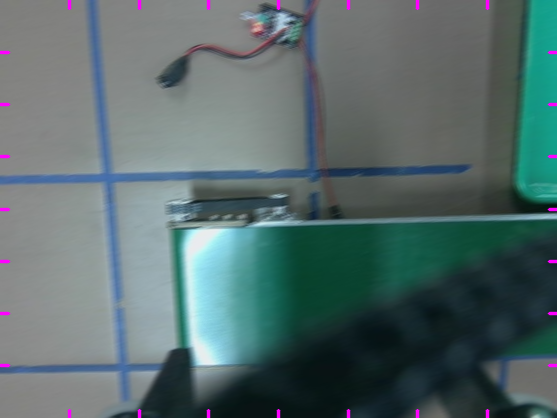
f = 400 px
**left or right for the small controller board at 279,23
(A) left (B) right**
A

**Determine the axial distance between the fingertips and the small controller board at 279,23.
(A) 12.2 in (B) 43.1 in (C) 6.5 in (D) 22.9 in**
A

